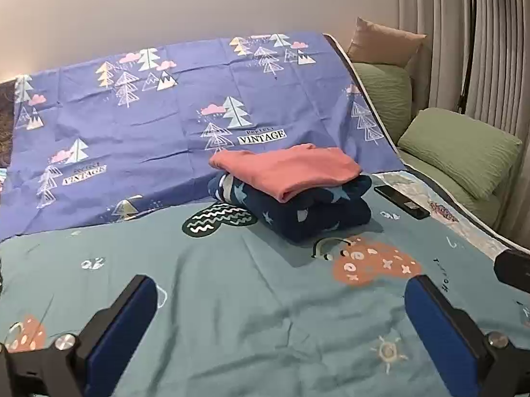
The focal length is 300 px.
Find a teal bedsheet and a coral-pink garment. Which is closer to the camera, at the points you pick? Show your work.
Teal bedsheet: pixel (277, 372), depth ≈ 28.5 cm
Coral-pink garment: pixel (293, 170), depth ≈ 46.6 cm
Comparison: 28.5 < 46.6
Closer: teal bedsheet
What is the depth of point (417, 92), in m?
1.40
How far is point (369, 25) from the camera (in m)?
1.15
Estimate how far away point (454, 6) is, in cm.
101.6
